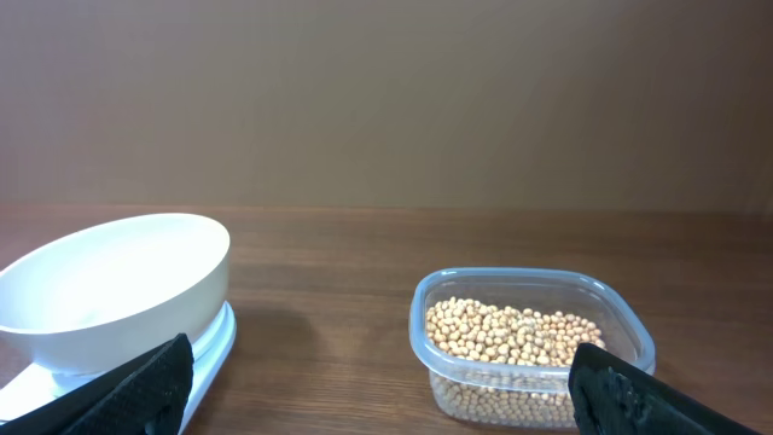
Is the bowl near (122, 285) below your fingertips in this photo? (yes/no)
No.

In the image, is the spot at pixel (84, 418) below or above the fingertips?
Below.

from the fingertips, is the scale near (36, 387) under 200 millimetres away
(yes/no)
No.

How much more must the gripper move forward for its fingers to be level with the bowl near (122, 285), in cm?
23.0

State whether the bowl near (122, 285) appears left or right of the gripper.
left

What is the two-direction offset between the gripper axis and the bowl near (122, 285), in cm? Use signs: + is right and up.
[-24.5, -13.8]

